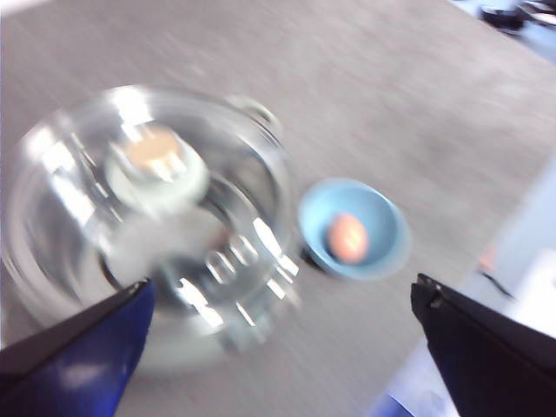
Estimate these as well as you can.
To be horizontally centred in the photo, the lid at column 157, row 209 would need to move right.
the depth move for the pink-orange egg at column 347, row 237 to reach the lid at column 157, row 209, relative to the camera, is closer
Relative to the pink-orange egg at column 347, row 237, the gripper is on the left.
